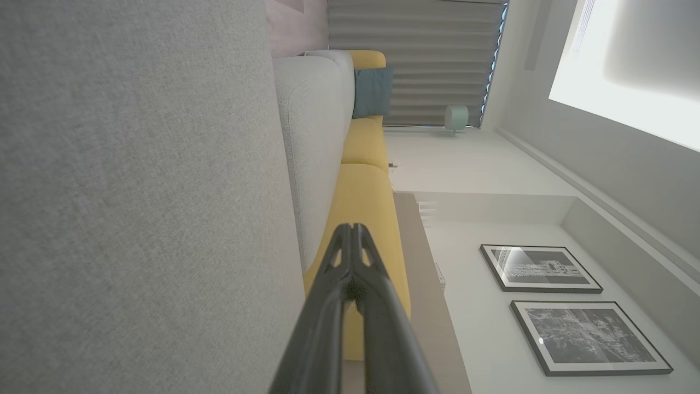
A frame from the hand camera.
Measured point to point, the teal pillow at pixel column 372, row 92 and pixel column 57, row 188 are 2.79 m apart.
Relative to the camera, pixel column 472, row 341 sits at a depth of 1.33 m.
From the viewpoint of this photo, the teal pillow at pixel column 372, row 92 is 2.64 m away.
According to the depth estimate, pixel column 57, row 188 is 0.11 m from the camera.
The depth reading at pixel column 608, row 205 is 1.87 m.
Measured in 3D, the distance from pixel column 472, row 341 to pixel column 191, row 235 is 1.51 m.
